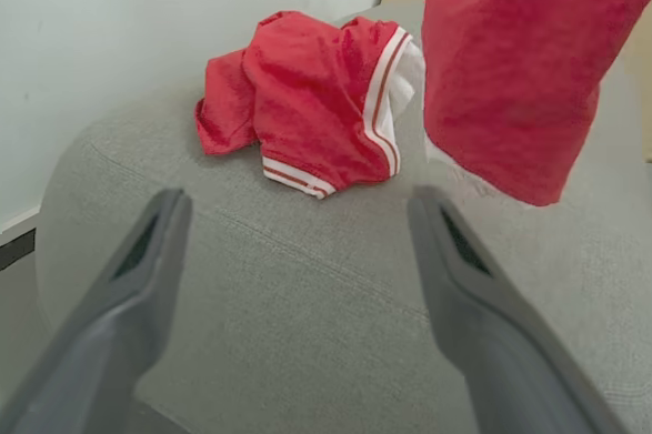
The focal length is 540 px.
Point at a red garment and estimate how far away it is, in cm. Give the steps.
Pixel: (299, 90)
Edges: (206, 73), (392, 119)
Size in the image = √((392 − 206)² + (119 − 73)²) = 192 px
Physical size ≈ 16.9 cm
Depth = focal length × physical size ÷ size in the image = 540 × 16.9 ÷ 192 = 47.5 cm
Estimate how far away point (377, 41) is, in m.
0.45
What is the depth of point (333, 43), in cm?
45.8
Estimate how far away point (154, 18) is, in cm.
84.1
